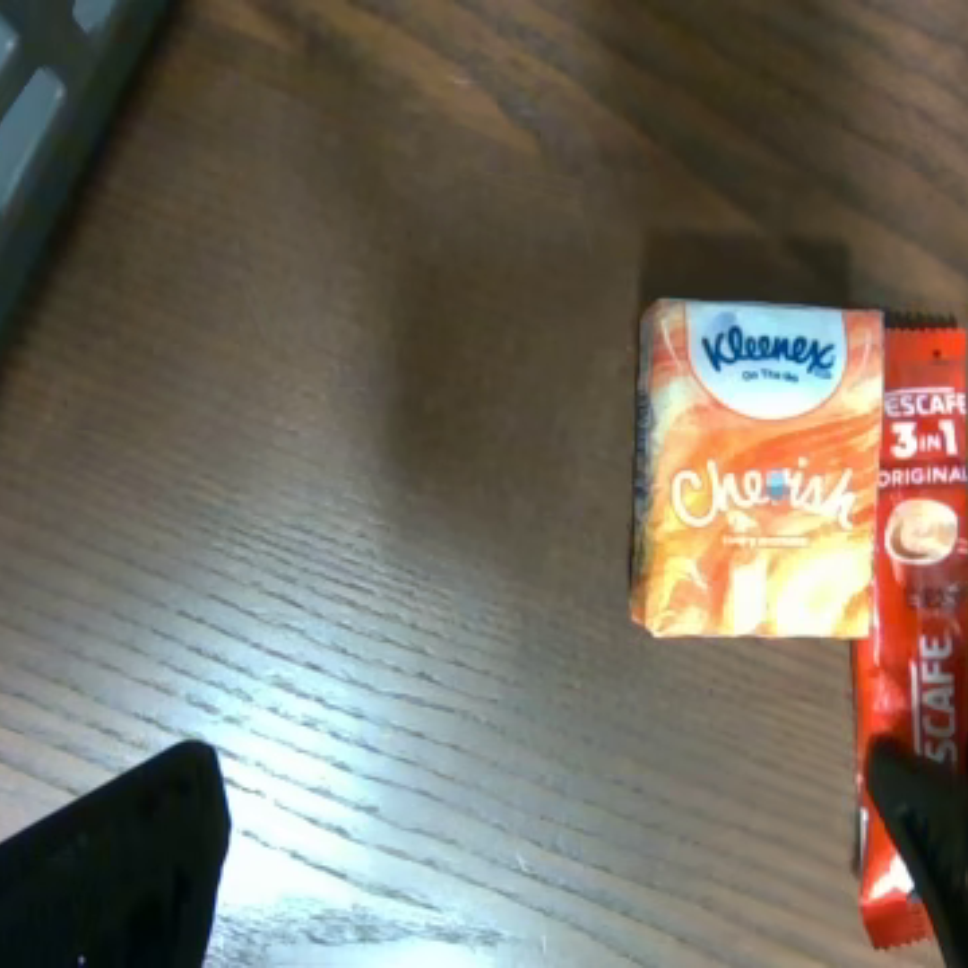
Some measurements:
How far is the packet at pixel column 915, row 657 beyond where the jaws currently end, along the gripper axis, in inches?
4.1 inches

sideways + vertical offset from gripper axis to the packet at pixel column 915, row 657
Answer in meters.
0.081 meters to the right and 0.060 meters down

